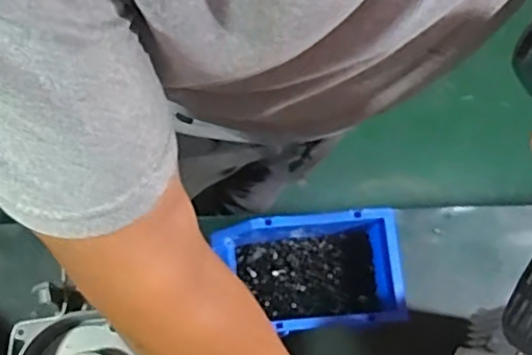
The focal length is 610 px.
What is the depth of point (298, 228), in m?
0.592
